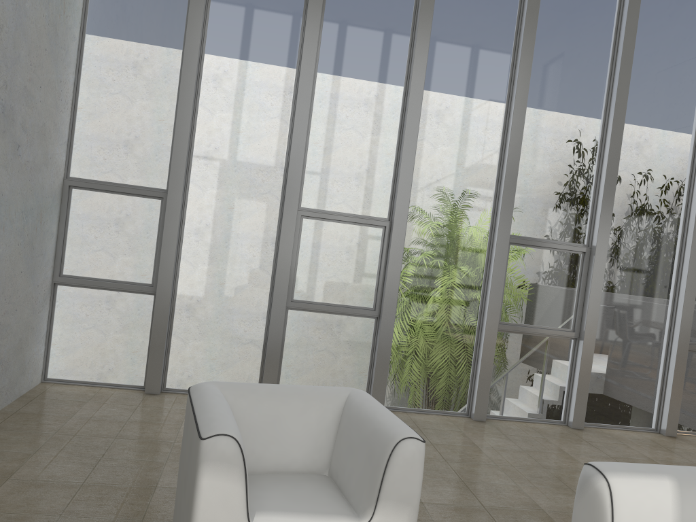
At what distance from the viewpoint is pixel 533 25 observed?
16.8ft

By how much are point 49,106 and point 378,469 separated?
3.51 metres

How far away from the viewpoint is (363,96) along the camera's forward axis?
5.04 meters

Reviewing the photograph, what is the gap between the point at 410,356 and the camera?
5.20m

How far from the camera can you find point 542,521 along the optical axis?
3278 mm

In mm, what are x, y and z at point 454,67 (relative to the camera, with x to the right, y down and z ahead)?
(908, -1650, 5143)

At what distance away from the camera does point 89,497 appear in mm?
2907

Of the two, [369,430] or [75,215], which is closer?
[369,430]

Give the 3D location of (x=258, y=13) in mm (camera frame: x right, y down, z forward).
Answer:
(-725, -2004, 4888)

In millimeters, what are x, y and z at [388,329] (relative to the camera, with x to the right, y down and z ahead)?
(338, 577, 5038)

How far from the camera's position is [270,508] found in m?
2.18

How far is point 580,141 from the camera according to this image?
534 cm

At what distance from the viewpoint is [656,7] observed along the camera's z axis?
5.39m

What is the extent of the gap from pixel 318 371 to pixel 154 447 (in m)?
1.71

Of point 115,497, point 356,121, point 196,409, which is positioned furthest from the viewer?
point 356,121

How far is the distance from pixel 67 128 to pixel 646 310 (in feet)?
16.9

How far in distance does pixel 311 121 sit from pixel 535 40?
2.03 metres

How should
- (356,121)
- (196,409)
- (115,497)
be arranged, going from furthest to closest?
(356,121)
(115,497)
(196,409)

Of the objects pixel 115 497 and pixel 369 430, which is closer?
pixel 369 430

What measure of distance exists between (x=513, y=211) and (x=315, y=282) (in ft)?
6.05

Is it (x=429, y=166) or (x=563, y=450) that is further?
(x=429, y=166)

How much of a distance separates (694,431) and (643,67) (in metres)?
3.39

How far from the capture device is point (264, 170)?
495 centimetres
